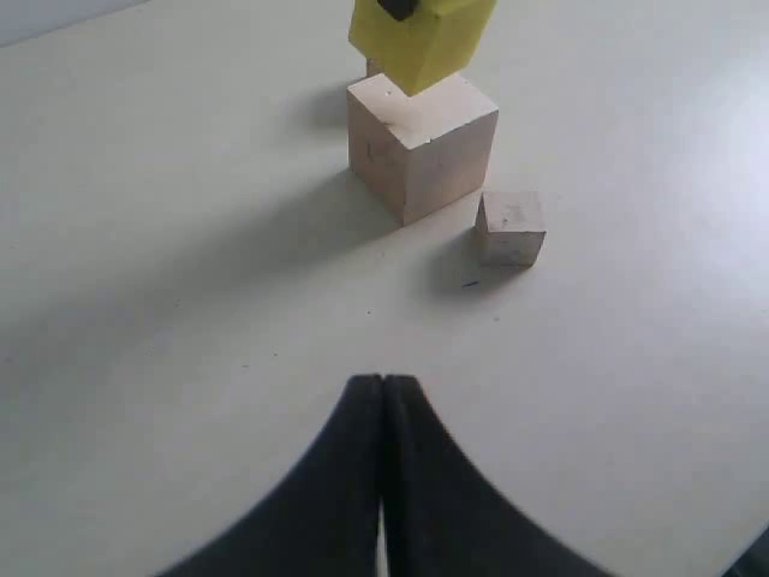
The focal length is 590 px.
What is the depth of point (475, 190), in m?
0.480
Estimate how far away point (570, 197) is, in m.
0.477
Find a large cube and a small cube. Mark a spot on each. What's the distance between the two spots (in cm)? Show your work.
Large cube: pixel (422, 144), depth ≈ 39.6 cm
Small cube: pixel (512, 227), depth ≈ 40.6 cm
Offset across the image ≈ 8.3 cm
Depth offset = 40.6 − 39.6 = 1.0 cm
Straight-line distance = √(offset across the image² + depth offset²) = √(8.3² + 1.0²) = 8.4 cm
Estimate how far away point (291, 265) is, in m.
0.433
